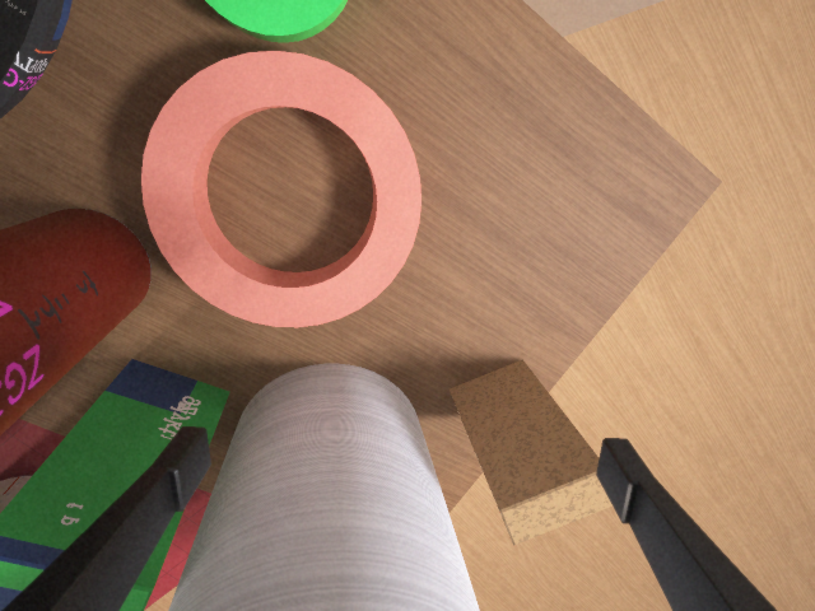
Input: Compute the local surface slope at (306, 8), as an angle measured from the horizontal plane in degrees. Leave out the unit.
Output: 0
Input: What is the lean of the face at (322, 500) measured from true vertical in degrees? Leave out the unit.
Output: 1
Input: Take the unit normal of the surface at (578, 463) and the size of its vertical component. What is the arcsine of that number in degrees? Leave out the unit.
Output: 0
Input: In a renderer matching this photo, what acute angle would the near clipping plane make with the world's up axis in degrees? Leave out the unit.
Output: 68
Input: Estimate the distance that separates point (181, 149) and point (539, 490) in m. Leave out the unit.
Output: 0.196
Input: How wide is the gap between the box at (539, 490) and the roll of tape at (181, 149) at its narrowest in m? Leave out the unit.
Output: 0.078
